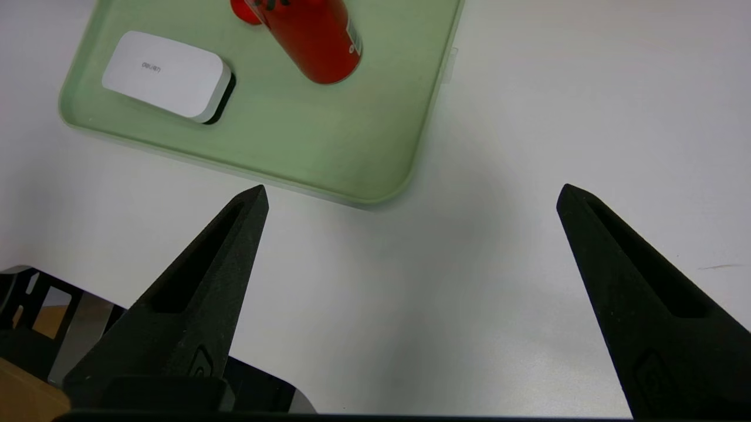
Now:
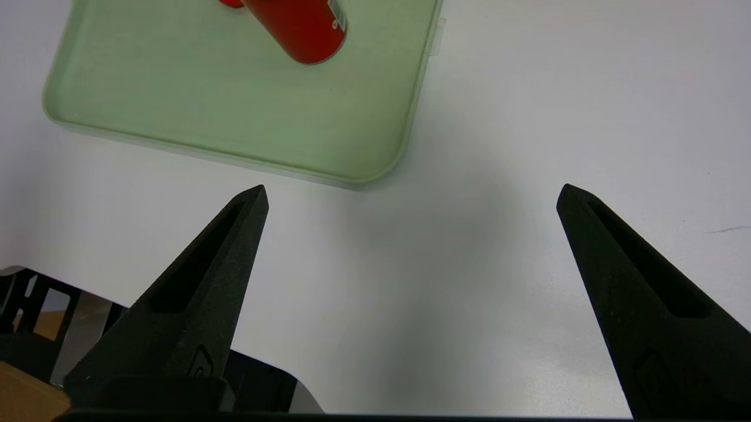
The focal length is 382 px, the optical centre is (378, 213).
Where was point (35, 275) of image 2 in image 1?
[37, 273]
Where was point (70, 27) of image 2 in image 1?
[89, 34]
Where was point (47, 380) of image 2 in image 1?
[45, 378]
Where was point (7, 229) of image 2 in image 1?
[16, 229]
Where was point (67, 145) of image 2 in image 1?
[80, 148]
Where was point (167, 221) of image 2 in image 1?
[177, 229]
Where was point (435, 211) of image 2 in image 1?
[442, 233]
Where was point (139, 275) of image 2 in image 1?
[148, 281]
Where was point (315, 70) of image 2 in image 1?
[329, 90]
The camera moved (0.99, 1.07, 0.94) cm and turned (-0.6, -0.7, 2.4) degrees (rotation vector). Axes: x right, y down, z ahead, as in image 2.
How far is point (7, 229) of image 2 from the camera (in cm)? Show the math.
Match in image 1: (16, 229)
Lens distortion: small
Corrected for the turn = (16, 229) rotated by (0.6, 0.7, -2.4) degrees = (26, 240)
Shift in x = 26 - 7 = 19 px
Pixels from centre = 26 - 378 = -352 px
Depth = (focal length × move right - pixels from centre × move ahead) / shift = (382 × 0.99 - (-352) × 0.94) / 19 = (378.18 - (-330.88)) / 19 = 709.06 / 19 = 37.3 cm
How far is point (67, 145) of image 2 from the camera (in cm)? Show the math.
Match in image 1: (80, 148)
Lens distortion: small
Corrected for the turn = (80, 148) rotated by (0.6, 0.7, -2.4) degrees = (84, 157)
Shift in x = 84 - 67 = 17 px
Pixels from centre = 84 - 378 = -294 px
Depth = (focal length × move right - pixels from centre × move ahead) / shift = (382 × 0.99 - (-294) × 0.94) / 17 = (378.18 - (-276.36)) / 17 = 654.54 / 17 = 38.5 cm
